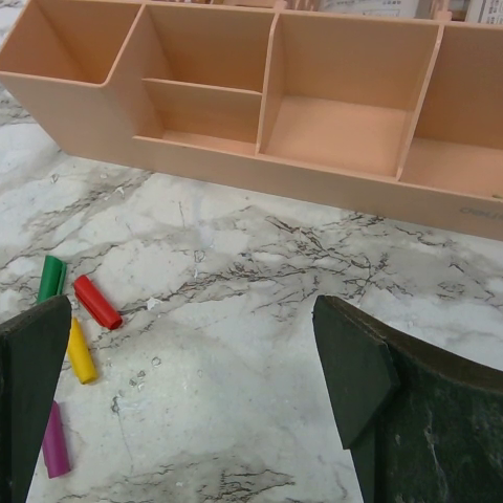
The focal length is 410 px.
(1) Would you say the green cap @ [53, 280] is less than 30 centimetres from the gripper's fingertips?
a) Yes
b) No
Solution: a) Yes
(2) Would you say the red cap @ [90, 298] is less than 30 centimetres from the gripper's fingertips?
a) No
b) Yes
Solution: b) Yes
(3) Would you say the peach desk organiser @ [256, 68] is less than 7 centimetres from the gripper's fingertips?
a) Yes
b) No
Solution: b) No
